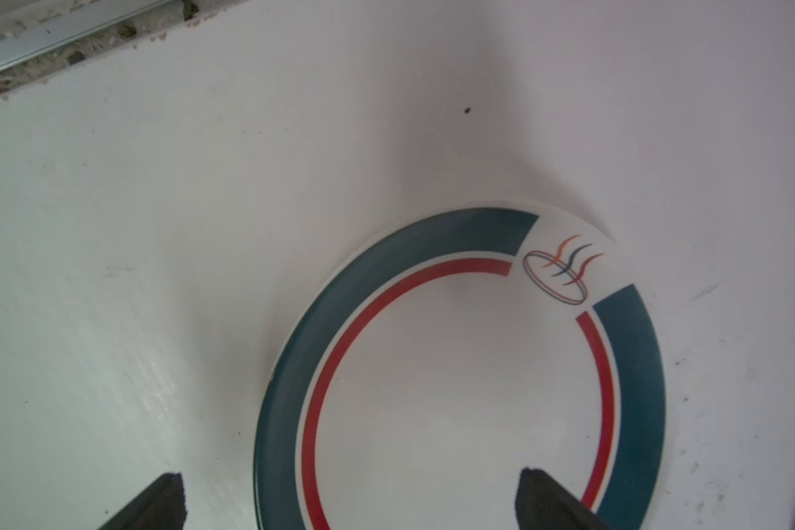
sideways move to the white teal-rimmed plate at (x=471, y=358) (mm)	right by 47
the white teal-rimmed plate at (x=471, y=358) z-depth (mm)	140
